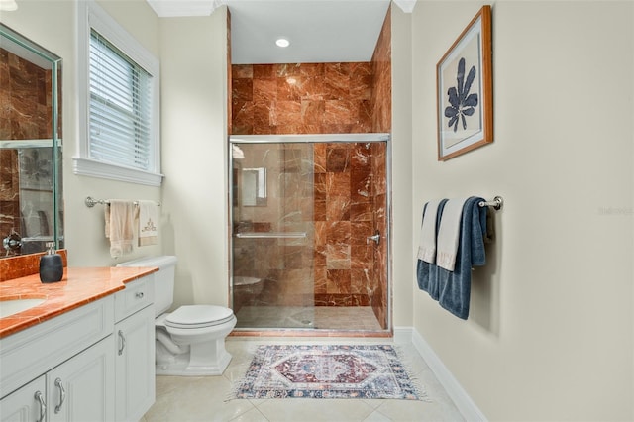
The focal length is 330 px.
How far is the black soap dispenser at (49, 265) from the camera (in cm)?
133.8
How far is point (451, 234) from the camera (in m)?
1.587
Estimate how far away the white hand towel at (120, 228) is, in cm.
201.2
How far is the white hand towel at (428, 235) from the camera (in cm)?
183.9
